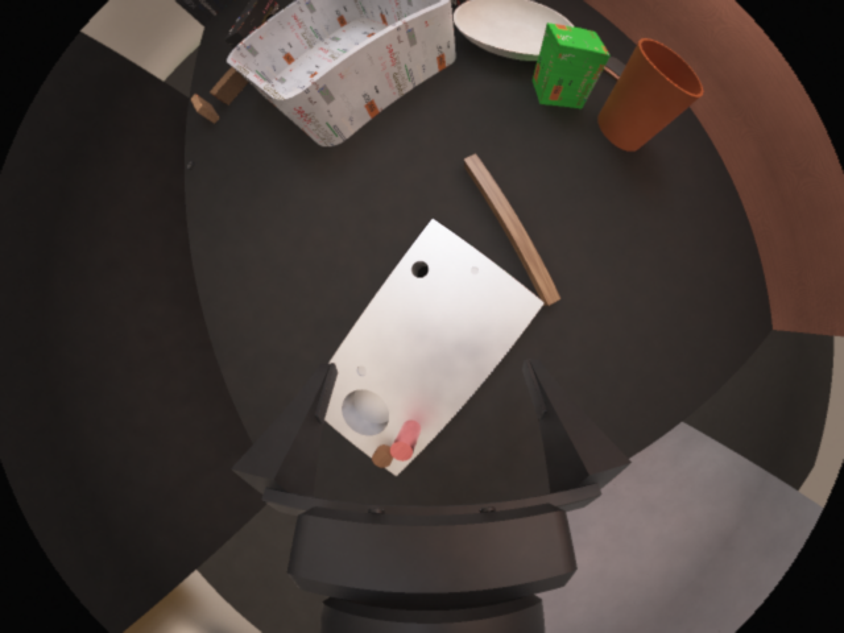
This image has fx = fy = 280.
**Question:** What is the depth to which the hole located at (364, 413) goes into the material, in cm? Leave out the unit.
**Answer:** 3

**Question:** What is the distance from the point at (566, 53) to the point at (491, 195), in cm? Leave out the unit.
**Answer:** 16

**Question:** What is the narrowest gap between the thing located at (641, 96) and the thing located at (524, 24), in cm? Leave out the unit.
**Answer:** 7

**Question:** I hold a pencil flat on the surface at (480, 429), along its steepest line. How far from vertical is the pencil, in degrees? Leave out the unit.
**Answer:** 90

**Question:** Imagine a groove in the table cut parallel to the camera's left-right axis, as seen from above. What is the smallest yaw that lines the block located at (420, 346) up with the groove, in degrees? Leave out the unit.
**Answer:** 53

